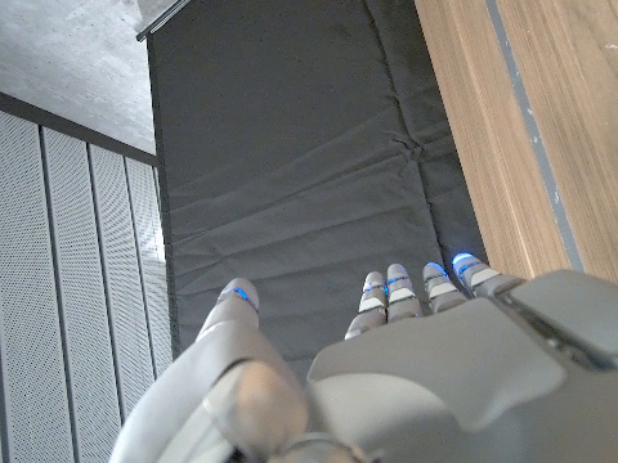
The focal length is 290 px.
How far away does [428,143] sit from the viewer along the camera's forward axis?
1.974 ft

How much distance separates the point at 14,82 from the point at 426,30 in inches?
62.54

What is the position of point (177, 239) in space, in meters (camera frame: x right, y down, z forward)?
(-0.400, 0.026, 0.901)

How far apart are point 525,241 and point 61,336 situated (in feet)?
5.248

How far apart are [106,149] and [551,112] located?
1.965m

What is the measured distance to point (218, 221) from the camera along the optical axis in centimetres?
84.8

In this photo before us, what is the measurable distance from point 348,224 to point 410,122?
0.247 m

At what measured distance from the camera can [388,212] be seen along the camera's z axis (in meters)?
0.637

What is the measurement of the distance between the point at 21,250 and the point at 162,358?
770 millimetres

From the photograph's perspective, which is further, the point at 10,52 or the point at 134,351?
the point at 134,351

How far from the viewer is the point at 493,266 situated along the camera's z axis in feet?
1.474

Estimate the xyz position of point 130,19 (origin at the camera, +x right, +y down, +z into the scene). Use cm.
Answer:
(-64.1, -70.2, 111.5)

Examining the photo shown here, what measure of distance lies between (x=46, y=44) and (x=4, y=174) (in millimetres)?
492

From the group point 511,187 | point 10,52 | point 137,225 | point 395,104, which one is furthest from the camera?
point 137,225

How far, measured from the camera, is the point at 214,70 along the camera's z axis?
37.06 inches

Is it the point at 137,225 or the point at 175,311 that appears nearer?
the point at 175,311

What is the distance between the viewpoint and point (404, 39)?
647 mm

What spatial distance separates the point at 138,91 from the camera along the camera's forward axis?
1.438 metres

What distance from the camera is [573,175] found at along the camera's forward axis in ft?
0.674

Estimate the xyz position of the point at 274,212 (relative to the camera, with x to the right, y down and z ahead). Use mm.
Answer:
(-88, -44, 771)

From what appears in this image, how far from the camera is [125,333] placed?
1457 mm

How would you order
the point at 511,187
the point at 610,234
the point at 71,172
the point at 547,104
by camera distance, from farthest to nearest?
1. the point at 71,172
2. the point at 511,187
3. the point at 547,104
4. the point at 610,234

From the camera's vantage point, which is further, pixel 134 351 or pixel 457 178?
pixel 134 351
